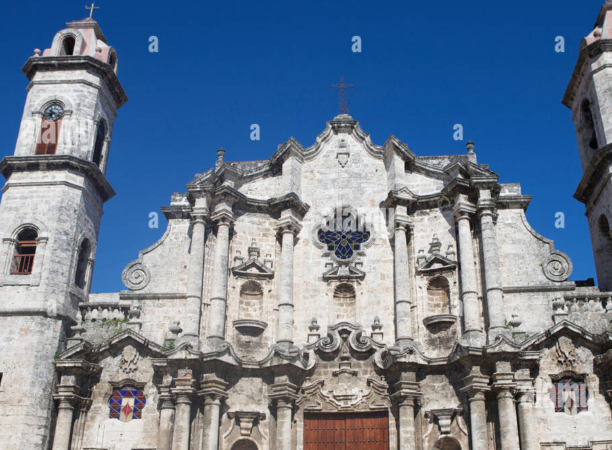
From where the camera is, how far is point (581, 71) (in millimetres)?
21614

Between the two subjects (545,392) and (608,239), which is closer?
(545,392)

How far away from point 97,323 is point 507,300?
483 inches

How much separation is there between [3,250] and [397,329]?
39.5 feet

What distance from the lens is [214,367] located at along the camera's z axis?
59.1 ft

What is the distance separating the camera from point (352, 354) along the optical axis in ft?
60.4

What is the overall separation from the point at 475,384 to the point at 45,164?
48.2ft

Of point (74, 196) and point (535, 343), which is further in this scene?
point (74, 196)

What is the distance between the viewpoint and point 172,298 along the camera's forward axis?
1981cm

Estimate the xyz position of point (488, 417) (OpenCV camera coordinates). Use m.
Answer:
(4.98, 5.27, 16.93)

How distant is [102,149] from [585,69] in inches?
667

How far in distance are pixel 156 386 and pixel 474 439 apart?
894 cm

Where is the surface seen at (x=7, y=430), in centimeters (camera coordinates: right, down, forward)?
(-781, 541, 1728)

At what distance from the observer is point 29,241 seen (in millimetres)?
20128

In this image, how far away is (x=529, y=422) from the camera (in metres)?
16.3

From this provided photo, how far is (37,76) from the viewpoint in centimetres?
2285

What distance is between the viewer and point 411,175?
21.6m

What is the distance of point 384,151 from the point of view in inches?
867

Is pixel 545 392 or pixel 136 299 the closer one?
pixel 545 392

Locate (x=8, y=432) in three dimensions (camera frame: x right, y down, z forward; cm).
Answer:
(-778, 547, 1723)

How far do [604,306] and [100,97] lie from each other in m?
17.9
